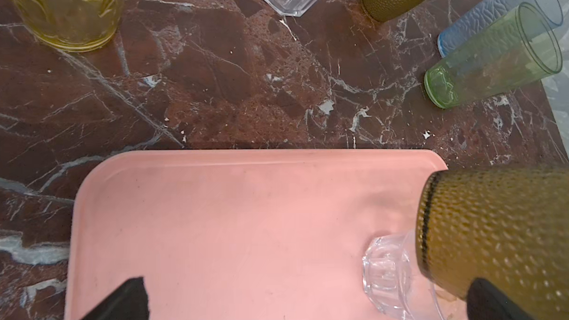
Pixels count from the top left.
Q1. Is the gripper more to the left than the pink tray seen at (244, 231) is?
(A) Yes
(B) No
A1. (B)

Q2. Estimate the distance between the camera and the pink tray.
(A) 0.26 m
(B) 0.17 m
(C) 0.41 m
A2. (A)

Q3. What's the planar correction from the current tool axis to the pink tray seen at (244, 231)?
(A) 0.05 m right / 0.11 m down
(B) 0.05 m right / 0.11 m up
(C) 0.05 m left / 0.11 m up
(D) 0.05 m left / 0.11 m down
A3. (D)

